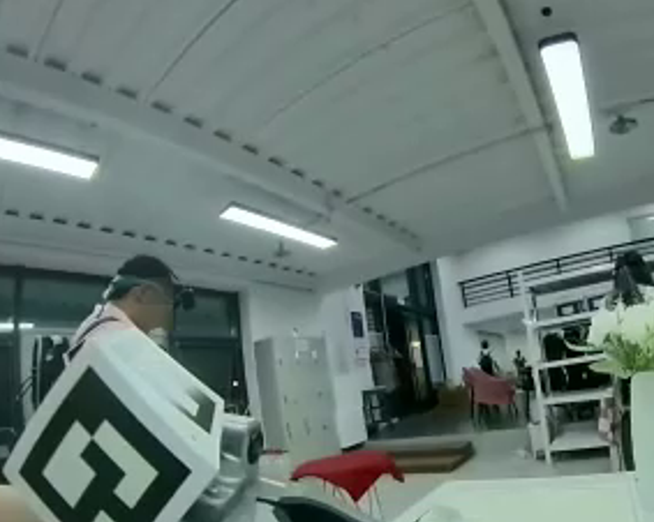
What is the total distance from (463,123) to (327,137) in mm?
1007

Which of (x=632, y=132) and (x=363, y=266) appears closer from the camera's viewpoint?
(x=632, y=132)

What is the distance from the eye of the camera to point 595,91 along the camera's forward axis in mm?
1963

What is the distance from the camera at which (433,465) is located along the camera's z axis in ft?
10.053

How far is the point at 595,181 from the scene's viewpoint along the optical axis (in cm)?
292.0

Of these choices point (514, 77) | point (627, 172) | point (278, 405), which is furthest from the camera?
point (278, 405)

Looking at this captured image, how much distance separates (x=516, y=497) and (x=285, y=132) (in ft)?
8.979

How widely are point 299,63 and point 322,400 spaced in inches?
145.03

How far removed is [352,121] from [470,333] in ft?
9.077

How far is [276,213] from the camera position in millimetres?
3595

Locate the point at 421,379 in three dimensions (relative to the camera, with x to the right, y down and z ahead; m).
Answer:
(1.147, 1.499, 4.192)

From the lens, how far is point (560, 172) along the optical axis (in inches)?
112.72

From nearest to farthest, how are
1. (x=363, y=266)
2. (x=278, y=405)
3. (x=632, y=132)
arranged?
(x=632, y=132) < (x=278, y=405) < (x=363, y=266)

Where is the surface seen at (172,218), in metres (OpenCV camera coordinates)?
(-1.502, -0.443, 3.668)

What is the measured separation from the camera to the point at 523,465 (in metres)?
2.470

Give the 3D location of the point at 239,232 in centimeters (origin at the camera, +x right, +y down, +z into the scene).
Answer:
(-94.4, -31.9, 410.3)

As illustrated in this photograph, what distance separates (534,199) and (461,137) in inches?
58.90

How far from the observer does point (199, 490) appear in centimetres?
10.0

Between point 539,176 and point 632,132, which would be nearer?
point 632,132

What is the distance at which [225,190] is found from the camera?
3.315 meters

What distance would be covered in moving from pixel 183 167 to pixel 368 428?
146.27 inches

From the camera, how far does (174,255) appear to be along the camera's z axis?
4.341 meters
